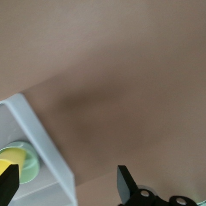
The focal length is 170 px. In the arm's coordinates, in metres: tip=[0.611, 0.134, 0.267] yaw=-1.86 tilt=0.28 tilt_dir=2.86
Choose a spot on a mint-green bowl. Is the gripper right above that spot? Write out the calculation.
Mint-green bowl: pixel (30, 167)
Going straight down, the gripper lands at: (74, 89)
Error right in the picture ≈ -0.119 m
Error up in the picture ≈ -0.186 m
Picture right, in the arm's axes = (cos(yaw), sin(yaw)) = (cos(-1.86), sin(-1.86)) = (-0.285, -0.958)
Picture up, in the arm's axes = (-sin(yaw), cos(yaw)) = (0.958, -0.285)
Move = error right × picture right + error up × picture up = -0.119 × (-0.285, -0.958) + (-0.186) × (0.958, -0.285) = (-0.144, 0.167) m
New position = tip + move = (0.611, 0.134) + (-0.144, 0.167) = (0.467, 0.301) m
Distance to move = √((-0.144)² + 0.167²) = 0.221 m
Lined up (within 0.02 m)? 0.221 ≥ 0.02, so no
